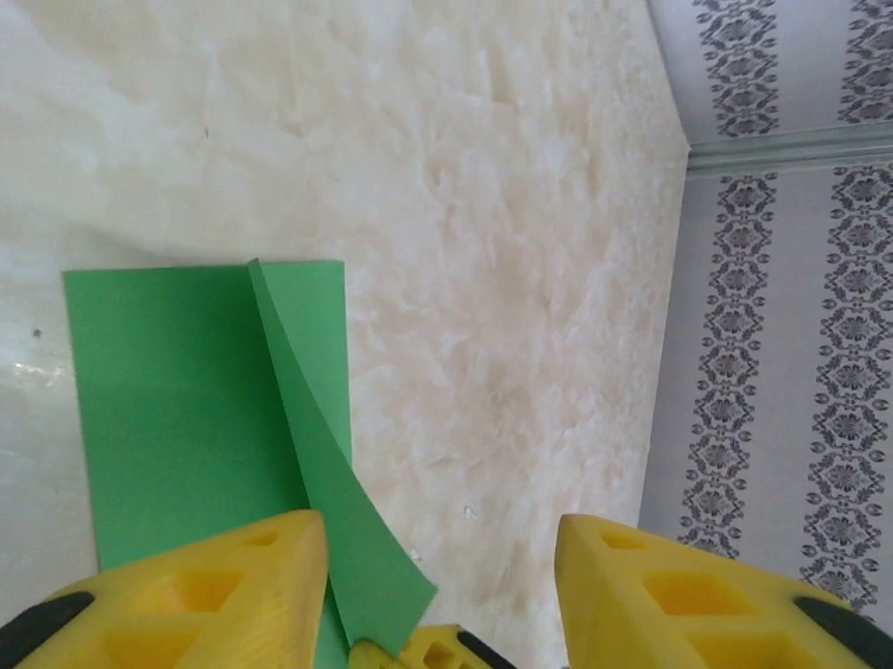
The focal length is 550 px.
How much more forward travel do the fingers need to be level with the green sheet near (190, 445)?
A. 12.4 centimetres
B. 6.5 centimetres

B

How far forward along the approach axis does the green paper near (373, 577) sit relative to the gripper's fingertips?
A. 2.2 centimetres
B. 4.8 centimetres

B

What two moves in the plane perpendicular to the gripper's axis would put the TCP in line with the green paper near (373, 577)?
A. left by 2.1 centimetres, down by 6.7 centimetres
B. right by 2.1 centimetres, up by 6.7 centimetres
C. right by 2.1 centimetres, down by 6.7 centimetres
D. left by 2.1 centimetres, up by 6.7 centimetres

A

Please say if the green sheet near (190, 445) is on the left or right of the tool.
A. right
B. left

B

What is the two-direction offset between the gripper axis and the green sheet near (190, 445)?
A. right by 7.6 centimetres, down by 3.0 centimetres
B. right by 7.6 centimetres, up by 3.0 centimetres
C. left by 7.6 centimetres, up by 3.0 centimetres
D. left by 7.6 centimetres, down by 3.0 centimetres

D

